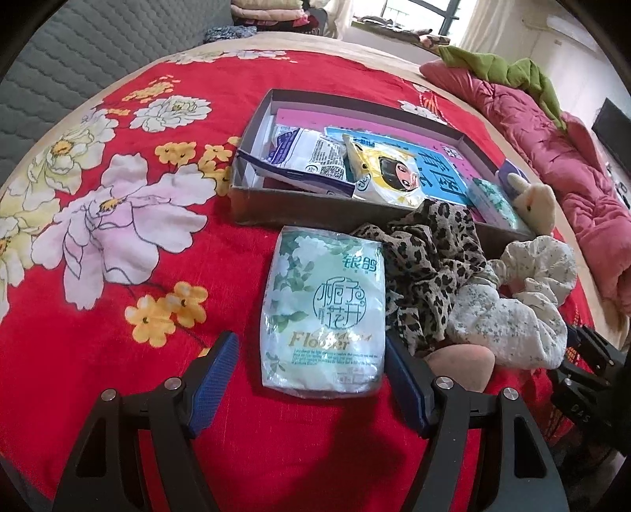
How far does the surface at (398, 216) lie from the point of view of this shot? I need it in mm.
138
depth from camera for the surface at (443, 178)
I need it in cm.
23.0
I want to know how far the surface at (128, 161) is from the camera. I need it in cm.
16.1
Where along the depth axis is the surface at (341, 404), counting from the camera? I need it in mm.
106
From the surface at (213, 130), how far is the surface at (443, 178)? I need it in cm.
25.0
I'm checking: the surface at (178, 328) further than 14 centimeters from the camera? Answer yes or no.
no
